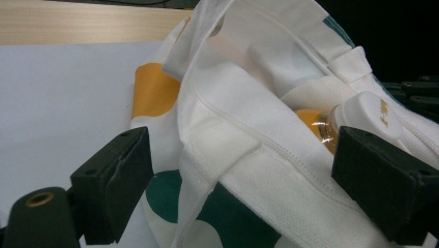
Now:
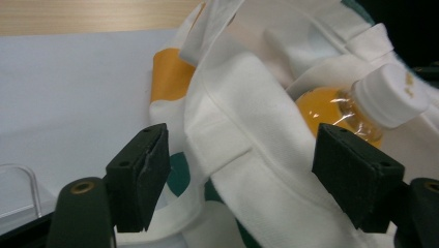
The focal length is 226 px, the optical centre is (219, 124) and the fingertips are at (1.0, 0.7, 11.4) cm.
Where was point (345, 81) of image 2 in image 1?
[326, 104]
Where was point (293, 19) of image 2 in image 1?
[277, 36]
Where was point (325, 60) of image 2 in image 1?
[308, 81]
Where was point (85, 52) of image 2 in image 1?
[64, 64]
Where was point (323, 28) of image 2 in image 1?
[306, 47]
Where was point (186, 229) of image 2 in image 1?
out of view
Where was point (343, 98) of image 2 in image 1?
[323, 122]
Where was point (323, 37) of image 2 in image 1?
[306, 56]
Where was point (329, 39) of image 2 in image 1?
[312, 59]
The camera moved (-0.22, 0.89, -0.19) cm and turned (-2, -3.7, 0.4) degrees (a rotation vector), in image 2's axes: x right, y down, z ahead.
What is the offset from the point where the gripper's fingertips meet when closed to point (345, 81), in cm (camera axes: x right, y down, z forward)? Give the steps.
Match in image 1: (326, 104)
Lens distortion: small
Without the rotation = (326, 104) rotated by (2, 3.7, -0.4) degrees = (345, 94)
Disparity in y = 94 - 81 = 13 px
Pixels from centre = 94 - 124 = -30 px
Depth = (focal length * move down - pixels from centre * move ahead) / disparity = (226 * 0.89 - (-30) * (-0.19)) / 13 = (201.14 - 5.7) / 13 = 195.44 / 13 = 15.0 cm
Right of the camera = (x - centre x) * depth / focal length = (345 - 219) * 15.0 / 226 = 8.4 cm
Down from the camera = (y - centre y) * depth / focal length = (81 - 124) * 15.0 / 226 = -2.9 cm
From the fingertips = (right, down, depth) - fingertips = (8.4, -2.9, 15.0) - (1.0, 0.7, 11.4) = (7.4, -3.6, 3.6) cm
Would the fingertips close on that exact spot? no
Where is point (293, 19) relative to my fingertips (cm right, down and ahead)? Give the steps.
Match in image 1: (277, 36)
Lens distortion: small
Without the rotation = (277, 36) rotated by (2, 3.7, -0.4) degrees = (293, 25)
Disparity in y = 25 - 19 = 6 px, too small to triangulate
Depth by eye ≈ 18.0 cm
Right of the camera = (x - centre x) * depth / focal length = (293 - 219) * 18.0 / 226 = 5.9 cm
Down from the camera = (y - centre y) * depth / focal length = (19 - 124) * 18.0 / 226 = -8.4 cm
From the fingertips = (right, down, depth) - fingertips = (5.9, -8.4, 18.0) - (1.0, 0.7, 11.4) = (4.9, -9.1, 6.6) cm
Would the fingertips close on that exact spot? no
